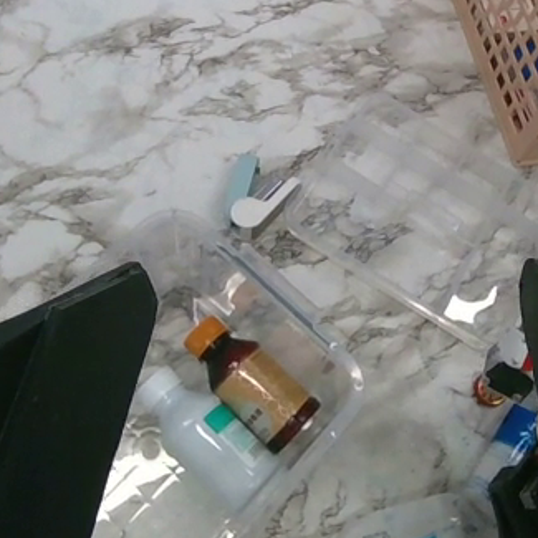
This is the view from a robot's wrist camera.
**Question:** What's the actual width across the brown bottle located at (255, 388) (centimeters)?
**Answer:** About 4.0 cm

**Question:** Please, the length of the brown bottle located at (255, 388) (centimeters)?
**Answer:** About 9.7 cm

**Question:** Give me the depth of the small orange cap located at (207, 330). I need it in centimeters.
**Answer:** About 43.8 cm

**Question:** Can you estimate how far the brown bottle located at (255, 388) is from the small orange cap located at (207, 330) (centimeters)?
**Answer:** About 5.2 cm

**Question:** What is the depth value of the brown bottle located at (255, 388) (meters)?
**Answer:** About 0.422 m

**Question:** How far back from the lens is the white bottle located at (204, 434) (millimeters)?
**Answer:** About 403 mm

